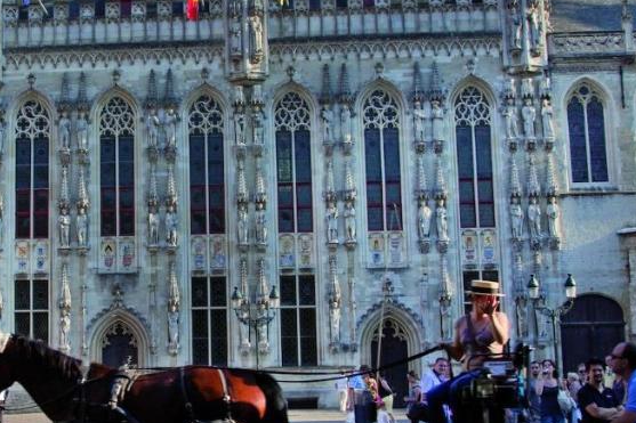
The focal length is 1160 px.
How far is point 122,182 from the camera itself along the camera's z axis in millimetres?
39795

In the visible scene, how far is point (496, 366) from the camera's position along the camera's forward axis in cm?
817

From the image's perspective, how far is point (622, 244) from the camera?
39943 millimetres

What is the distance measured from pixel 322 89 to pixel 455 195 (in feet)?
18.9

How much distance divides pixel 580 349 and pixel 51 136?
63.5 feet

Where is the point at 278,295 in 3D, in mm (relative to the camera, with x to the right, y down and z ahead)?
(-1352, 2826, 38823)

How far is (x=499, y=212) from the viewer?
39.9 metres

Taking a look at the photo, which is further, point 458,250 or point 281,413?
point 458,250

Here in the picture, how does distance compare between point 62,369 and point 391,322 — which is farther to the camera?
point 391,322

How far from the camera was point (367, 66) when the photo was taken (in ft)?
133

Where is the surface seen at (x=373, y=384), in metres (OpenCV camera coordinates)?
(0.93, 2.95, 19.93)

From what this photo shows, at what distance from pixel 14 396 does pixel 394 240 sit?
550 inches

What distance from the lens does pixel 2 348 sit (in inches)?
367

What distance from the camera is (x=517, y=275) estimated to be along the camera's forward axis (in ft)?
129

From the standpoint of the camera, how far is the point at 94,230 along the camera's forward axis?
39.1m

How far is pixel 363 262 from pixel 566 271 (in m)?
6.72

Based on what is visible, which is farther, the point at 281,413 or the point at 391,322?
the point at 391,322

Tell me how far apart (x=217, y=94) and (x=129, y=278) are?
7121 mm

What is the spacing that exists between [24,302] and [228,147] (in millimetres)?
8787

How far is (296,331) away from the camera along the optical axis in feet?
128

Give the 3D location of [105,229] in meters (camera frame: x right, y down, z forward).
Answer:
(-7.30, 0.63, 39.35)
